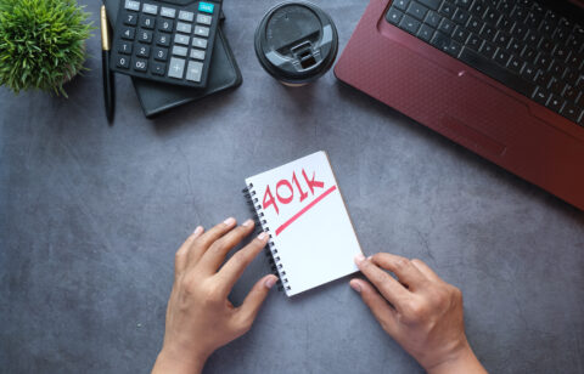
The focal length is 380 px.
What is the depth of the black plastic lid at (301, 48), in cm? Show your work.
Edge pixels: (296, 0), (296, 85)
True size ≈ 13.1 cm
Size in pixels = 85 − 0 = 85 px
Depth = focal length × true size / size in pixels = 380 × 13.1 / 85 = 58.6 cm
